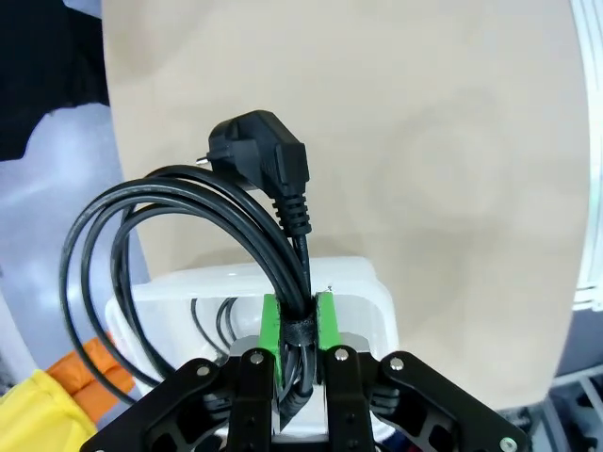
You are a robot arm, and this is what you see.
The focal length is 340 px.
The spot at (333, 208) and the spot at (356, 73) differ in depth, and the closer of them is the spot at (356, 73).
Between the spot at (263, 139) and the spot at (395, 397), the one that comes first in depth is the spot at (395, 397).
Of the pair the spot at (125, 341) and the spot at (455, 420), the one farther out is the spot at (125, 341).
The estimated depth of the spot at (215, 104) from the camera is 0.368 m.
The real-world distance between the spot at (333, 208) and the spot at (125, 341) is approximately 0.306 m.
